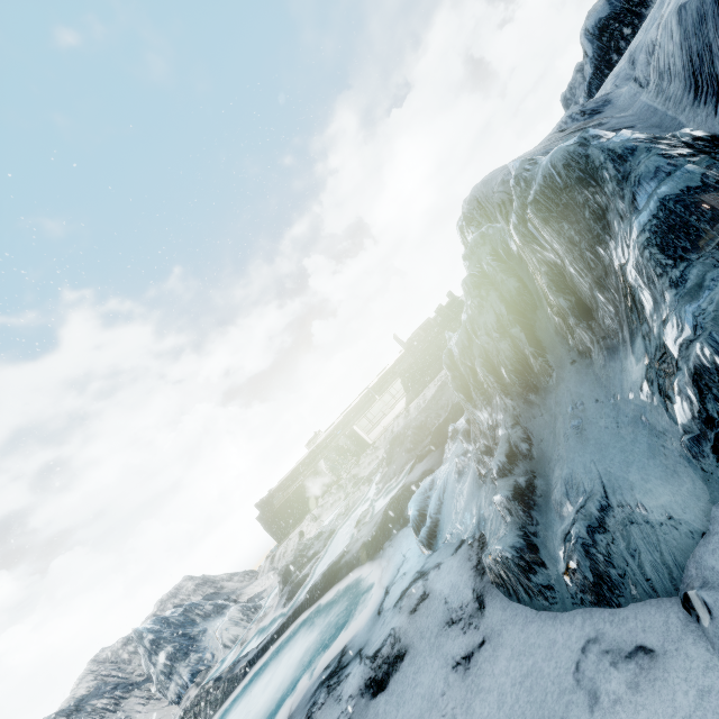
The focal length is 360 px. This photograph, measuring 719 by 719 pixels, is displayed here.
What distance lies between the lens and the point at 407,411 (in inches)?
1345

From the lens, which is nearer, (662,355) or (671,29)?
(662,355)

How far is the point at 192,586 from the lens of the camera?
31.1 metres

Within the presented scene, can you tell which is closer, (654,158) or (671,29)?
(654,158)

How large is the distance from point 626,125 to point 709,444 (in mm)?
6142

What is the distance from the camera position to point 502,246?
6.64m

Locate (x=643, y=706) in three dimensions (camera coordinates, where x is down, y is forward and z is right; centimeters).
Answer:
(294, 304, 240)

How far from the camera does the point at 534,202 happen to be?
4559 millimetres

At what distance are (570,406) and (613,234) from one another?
86.5 inches

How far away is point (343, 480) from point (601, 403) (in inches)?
1327

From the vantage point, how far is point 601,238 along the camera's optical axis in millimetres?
4047

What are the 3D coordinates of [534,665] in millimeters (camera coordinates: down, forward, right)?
(3616, 4246, 2063)

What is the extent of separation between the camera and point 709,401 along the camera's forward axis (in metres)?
3.07

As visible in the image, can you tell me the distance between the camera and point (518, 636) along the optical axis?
187 inches

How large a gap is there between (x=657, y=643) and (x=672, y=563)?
72cm

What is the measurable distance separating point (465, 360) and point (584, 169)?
11.7ft

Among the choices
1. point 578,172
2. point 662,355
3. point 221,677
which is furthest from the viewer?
point 221,677

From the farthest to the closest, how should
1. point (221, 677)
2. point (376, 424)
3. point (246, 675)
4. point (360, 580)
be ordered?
point (376, 424) > point (221, 677) > point (246, 675) > point (360, 580)

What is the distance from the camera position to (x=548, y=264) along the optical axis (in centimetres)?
493

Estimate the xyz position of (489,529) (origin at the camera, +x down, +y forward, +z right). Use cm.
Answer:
(322, 679, 245)

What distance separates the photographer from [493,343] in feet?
20.2

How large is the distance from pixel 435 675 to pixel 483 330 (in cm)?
543

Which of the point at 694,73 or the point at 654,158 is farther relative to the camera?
the point at 694,73
